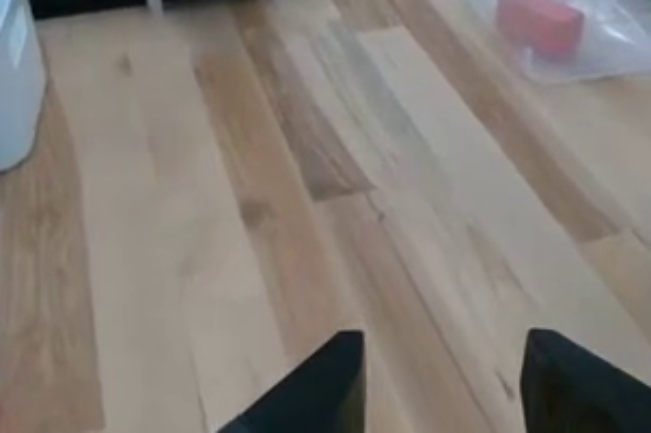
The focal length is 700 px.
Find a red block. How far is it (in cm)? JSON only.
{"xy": [539, 22], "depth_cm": 49.3}
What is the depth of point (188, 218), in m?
0.409
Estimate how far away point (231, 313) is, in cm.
36.0
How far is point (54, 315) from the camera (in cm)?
35.7
